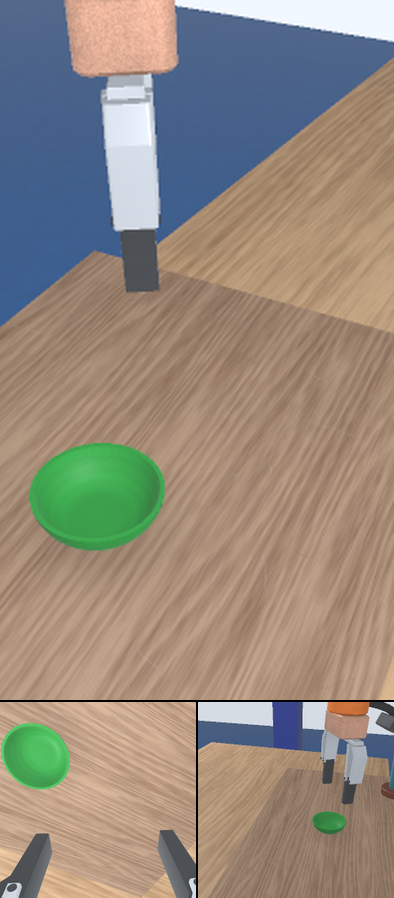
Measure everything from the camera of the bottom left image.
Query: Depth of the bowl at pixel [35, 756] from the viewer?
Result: roughly 261 millimetres
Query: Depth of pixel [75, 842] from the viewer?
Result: roughly 335 millimetres
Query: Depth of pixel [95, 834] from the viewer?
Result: roughly 327 millimetres
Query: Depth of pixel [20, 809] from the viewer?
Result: roughly 306 millimetres
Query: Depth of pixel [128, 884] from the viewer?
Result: roughly 384 millimetres
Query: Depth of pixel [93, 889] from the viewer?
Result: roughly 392 millimetres
